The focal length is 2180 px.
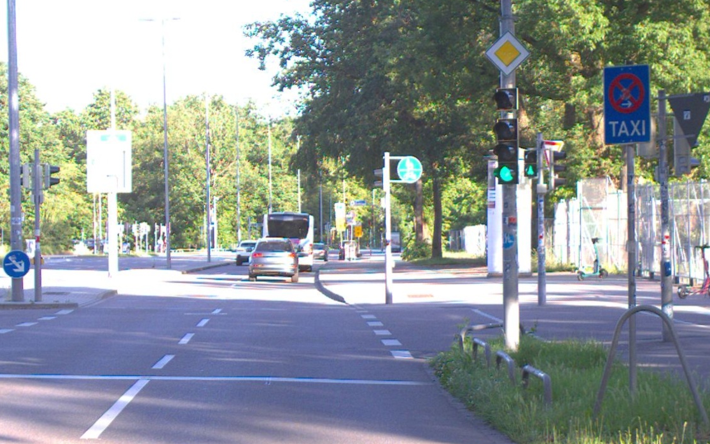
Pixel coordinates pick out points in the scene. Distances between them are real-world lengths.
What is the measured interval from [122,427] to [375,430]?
2.06 meters

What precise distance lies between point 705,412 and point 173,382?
8.28 meters

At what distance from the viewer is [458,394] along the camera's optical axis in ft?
71.5

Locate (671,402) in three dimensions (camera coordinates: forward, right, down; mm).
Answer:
(16719, 2415, 1372)

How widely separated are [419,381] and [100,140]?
5228cm

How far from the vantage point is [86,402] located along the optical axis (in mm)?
19513

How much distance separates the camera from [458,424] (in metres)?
18.1

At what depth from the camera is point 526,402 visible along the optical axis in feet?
59.7

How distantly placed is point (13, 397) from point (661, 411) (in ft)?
21.5

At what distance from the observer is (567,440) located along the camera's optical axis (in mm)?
16122

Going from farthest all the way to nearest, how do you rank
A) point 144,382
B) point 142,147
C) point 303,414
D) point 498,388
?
point 142,147, point 144,382, point 498,388, point 303,414

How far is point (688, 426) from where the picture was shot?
16.5 metres

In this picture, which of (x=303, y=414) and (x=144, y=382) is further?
(x=144, y=382)

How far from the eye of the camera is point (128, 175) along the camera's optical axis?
7526 centimetres

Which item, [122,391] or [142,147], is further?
[142,147]

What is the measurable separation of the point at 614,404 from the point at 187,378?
7441 mm

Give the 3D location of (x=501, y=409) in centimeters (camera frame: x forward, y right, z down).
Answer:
(1871, 125, 160)

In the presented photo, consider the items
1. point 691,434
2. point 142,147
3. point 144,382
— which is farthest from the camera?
point 142,147

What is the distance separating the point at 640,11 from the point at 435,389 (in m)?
54.4

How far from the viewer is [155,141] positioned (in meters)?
75.3

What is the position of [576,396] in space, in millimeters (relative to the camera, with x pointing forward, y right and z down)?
(18725, 1892, 1485)

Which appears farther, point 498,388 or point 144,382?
point 144,382

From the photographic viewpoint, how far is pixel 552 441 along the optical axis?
16.3 m
